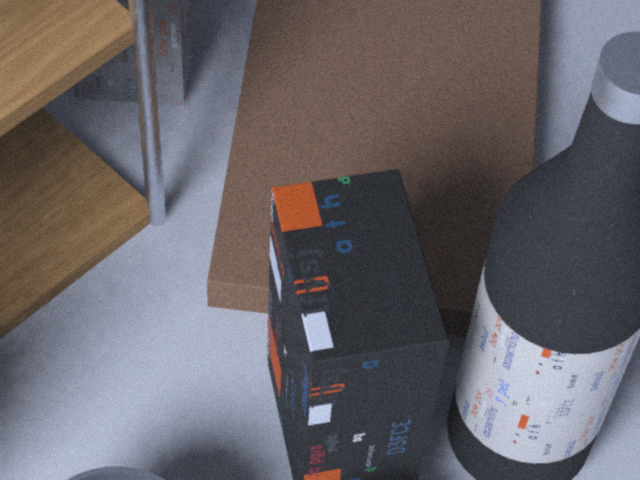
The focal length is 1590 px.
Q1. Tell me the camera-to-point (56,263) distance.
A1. 86.5 cm

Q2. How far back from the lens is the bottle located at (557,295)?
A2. 65.6 cm

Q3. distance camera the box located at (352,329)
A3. 67.6 cm

